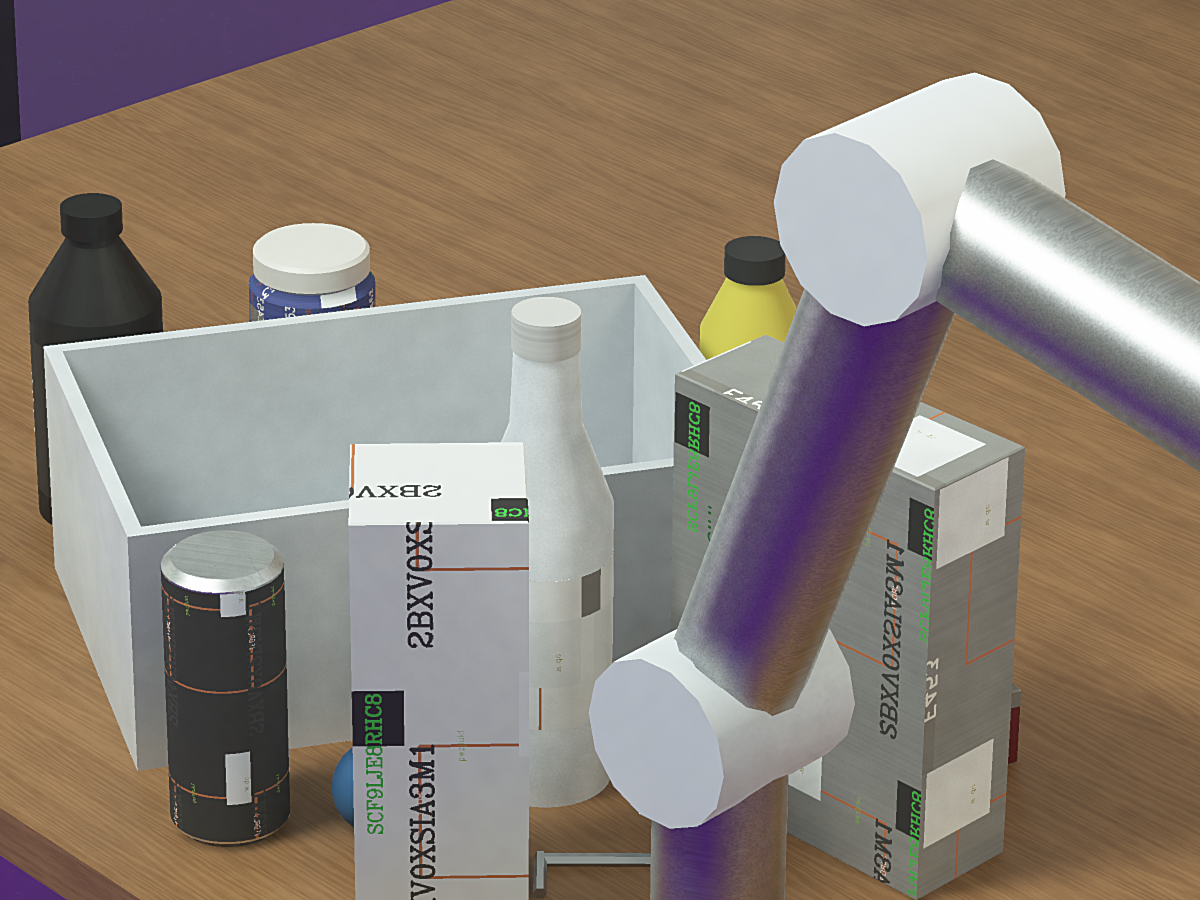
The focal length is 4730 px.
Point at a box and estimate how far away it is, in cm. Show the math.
Pixel: (440, 670)
Opposite edges: (351, 671), (528, 671)
Size in the image = 528 - 351 = 177 px
Real size ~ 7.3 cm
Depth = focal length * real size / size in the image = 4730 * 7.3 / 177 = 195.1 cm
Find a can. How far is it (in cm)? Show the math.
Pixel: (226, 687)
Opposite edges: (221, 530), (229, 846)
Size in the image = sqrt((229 - 221)**2 + (846 - 530)**2) = 316 px
Real size ~ 14.0 cm
Depth = focal length * real size / size in the image = 4730 * 14.0 / 316 = 209.6 cm
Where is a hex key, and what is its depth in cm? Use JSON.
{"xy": [581, 862], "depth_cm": 206.5}
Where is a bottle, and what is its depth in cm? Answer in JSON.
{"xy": [561, 552], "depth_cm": 205.4}
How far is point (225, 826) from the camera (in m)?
2.071
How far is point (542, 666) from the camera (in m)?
2.079
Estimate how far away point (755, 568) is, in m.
1.784
